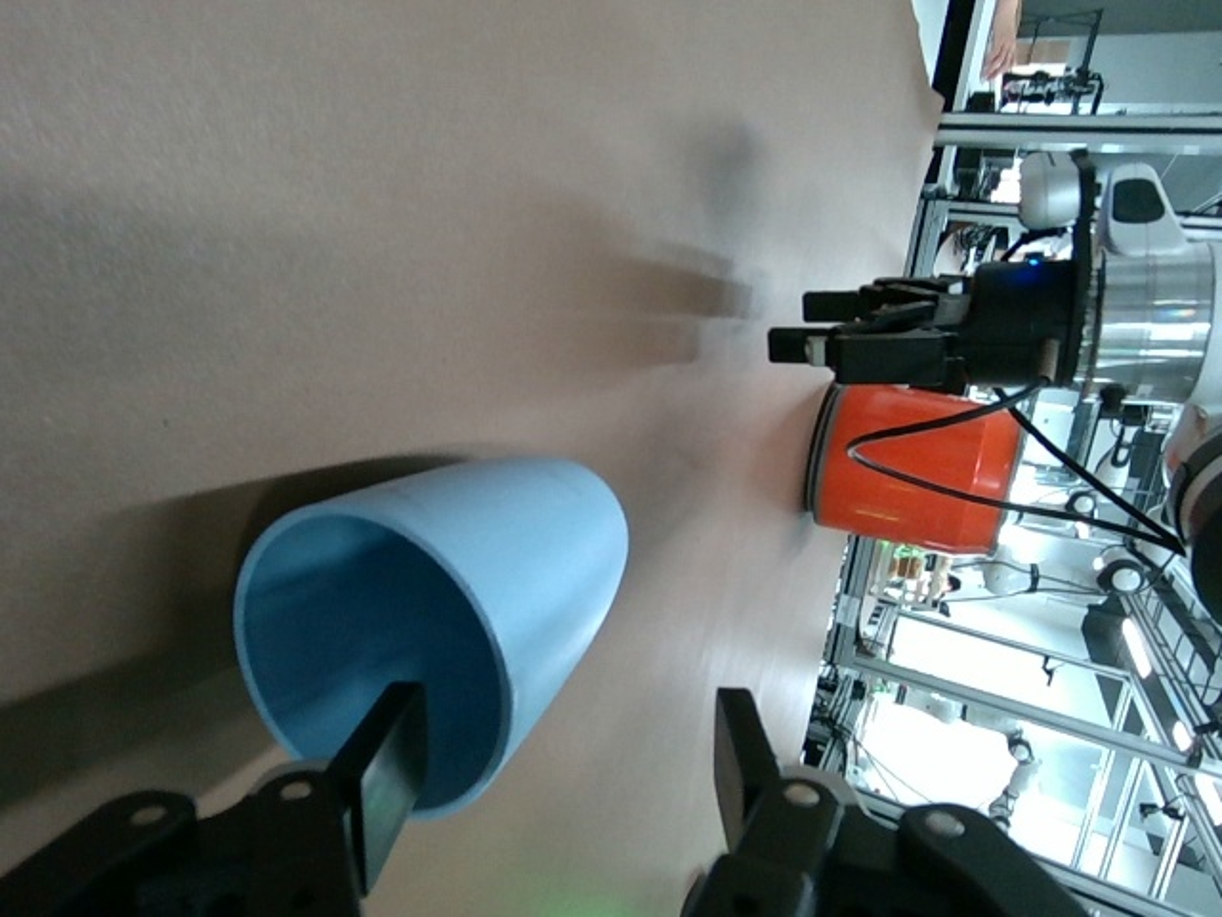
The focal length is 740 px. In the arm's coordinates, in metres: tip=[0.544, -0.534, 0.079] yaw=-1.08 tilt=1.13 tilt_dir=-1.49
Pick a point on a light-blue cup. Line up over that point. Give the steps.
Light-blue cup: at (464, 581)
Spot straight below the gripper: (362, 663)
Gap right in the image ≈ -0.010 m (measured parallel to the ground, though from here the point appears right of the landing spot)
Gap up in the image ≈ 0.046 m
Image right, in the arm's axes = (cos(yaw), sin(yaw)) = (cos(-1.08), sin(-1.08)) = (0.471, -0.882)
Image up, in the arm's axes = (-sin(yaw), cos(yaw)) = (0.882, 0.471)
Move = gap right * image right + gap up * image up = -0.010 * (0.471, -0.882) + 0.046 * (0.882, 0.471) = (0.036, 0.030) m
Target = tip + move = (0.544, -0.534) + (0.036, 0.030) = (0.580, -0.504) m
Distance to move = sqrt(0.036^2 + 0.030^2) = 0.047 m
Lined up before moving (within 0.02 m)? 0.047 >= 0.02, so no
